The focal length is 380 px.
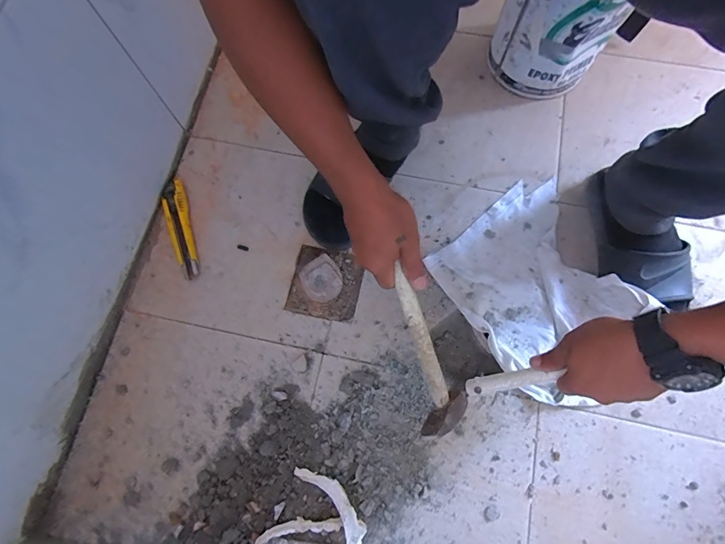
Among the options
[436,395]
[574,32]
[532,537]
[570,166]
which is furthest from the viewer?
[570,166]

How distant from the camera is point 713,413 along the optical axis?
50.6 centimetres

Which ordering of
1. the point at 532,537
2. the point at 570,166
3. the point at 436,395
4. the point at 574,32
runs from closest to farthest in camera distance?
the point at 436,395
the point at 532,537
the point at 574,32
the point at 570,166

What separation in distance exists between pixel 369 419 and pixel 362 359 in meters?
0.08

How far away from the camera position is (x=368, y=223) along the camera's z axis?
403 millimetres

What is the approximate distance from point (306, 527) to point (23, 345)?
385 mm

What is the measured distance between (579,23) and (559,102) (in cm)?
15.1

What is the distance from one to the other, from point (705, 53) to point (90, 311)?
106.3 centimetres

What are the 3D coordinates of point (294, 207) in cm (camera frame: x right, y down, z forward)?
(-10.8, -10.3, 60.0)

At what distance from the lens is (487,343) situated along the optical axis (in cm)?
52.6

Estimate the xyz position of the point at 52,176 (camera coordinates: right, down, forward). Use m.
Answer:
(-0.343, -0.106, 0.417)

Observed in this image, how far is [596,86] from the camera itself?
650 mm

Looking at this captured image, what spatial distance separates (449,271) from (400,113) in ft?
0.79

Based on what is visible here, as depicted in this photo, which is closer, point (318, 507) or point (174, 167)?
point (318, 507)

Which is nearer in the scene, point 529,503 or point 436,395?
point 436,395

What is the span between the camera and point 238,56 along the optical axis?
1.071 ft

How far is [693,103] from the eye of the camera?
0.64 meters

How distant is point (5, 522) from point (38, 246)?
0.32 meters

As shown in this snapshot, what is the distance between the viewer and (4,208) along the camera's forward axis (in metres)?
0.37

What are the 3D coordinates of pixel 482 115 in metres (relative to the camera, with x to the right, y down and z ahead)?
(0.201, -0.263, 0.635)

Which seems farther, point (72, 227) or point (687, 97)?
point (687, 97)

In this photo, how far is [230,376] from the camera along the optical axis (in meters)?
0.53

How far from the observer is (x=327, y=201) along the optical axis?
547 millimetres
